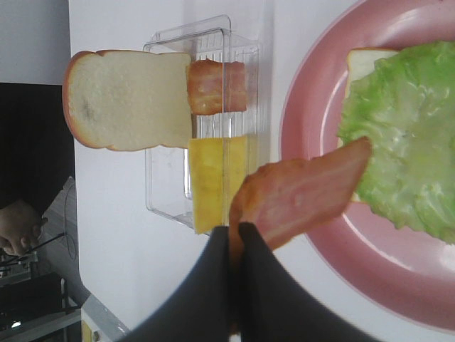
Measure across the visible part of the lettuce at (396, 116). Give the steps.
Real size ≈ 10.8 cm
Edges: (396, 51), (396, 228)
Apparent size = 228 - 51 = 177 px
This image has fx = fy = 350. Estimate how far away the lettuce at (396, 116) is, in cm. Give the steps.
Depth = focal length × real size / apparent size = 350 × 10.8 / 177 = 21.4 cm
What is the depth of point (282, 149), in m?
0.280
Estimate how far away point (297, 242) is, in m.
0.334
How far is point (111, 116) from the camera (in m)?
0.347
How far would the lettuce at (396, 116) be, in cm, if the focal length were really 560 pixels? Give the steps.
Depth = focal length × real size / apparent size = 560 × 10.8 / 177 = 34.2 cm
